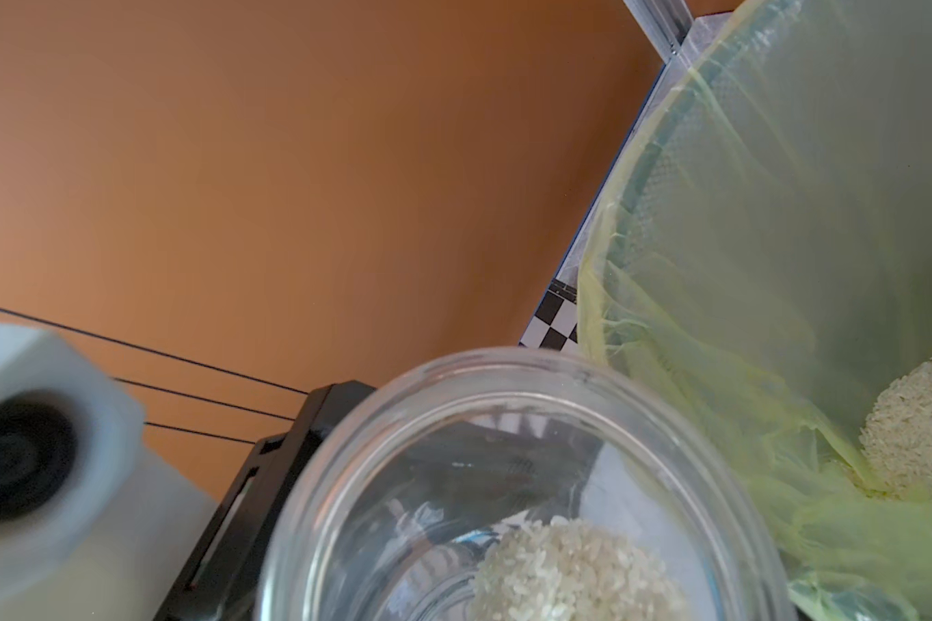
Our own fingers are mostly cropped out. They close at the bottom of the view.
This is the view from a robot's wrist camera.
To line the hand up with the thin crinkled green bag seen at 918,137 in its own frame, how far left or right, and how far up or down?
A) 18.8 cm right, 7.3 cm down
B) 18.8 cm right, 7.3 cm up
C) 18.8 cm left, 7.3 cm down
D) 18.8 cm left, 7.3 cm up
B
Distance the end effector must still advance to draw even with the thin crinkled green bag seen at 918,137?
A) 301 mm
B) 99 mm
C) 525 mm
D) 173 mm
D
